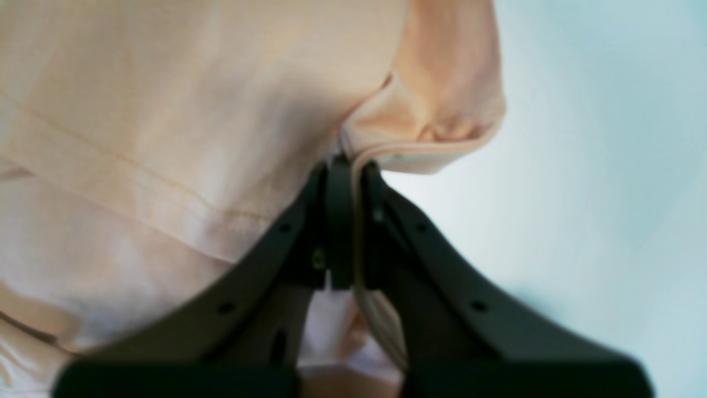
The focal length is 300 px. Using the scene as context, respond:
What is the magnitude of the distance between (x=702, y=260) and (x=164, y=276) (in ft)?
0.996

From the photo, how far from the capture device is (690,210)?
172 millimetres

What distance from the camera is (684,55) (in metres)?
0.159

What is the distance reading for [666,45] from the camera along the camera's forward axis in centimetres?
15.7

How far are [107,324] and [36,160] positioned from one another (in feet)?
0.280

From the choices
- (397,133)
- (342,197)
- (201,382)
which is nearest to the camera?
(201,382)

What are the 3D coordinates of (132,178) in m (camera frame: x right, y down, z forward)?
(-0.099, -0.009, 0.135)

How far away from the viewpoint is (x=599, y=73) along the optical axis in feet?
0.510

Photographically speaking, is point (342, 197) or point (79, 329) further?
point (79, 329)

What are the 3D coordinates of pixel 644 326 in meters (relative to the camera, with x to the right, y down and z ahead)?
(0.174, 0.076, 0.179)

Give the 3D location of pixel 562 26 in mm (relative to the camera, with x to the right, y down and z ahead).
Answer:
(104, -87, 150)

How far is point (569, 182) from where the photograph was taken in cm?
16.2

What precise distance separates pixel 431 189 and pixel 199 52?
4.87 inches

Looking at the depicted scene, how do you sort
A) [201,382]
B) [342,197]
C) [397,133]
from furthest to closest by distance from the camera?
1. [397,133]
2. [342,197]
3. [201,382]

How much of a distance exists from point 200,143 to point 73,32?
0.072m

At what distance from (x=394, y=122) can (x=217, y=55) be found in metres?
0.082

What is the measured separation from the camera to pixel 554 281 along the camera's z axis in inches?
6.65

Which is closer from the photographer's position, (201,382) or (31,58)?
(201,382)

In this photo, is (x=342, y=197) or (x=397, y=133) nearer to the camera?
(x=342, y=197)

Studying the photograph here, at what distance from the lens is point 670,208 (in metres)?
0.170

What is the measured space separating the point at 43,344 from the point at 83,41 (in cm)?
15.6

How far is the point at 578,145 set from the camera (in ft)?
0.524

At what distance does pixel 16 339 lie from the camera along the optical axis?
157mm
